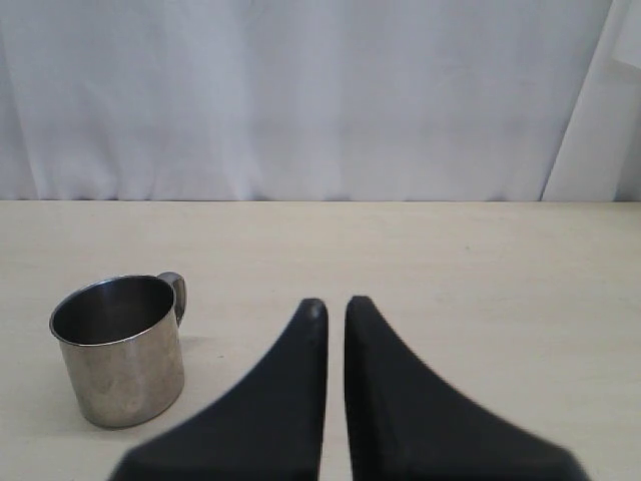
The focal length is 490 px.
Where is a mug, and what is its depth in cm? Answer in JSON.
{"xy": [114, 328], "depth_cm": 40.2}
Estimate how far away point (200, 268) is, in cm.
56.1
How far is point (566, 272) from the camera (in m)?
0.560
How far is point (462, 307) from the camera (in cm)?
49.8
